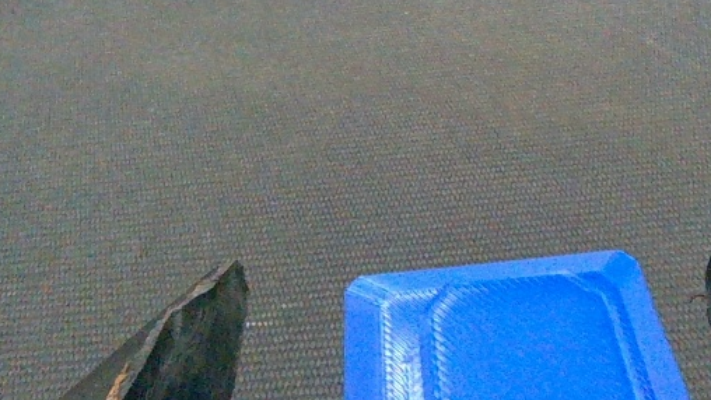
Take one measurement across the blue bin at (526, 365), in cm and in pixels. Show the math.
Real size ≈ 4.4 cm
Edges: (346, 365), (675, 365)
Size in the image = 675 − 346 = 329 px
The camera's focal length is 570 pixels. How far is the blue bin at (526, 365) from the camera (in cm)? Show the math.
Depth = focal length × real size / size in the image = 570 × 4.4 / 329 = 7.6 cm
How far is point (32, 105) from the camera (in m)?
0.230
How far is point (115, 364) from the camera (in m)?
0.073
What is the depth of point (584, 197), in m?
0.180
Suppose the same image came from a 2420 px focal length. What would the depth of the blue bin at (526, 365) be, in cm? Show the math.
Depth = focal length × real size / size in the image = 2420 × 4.4 / 329 = 32.4 cm
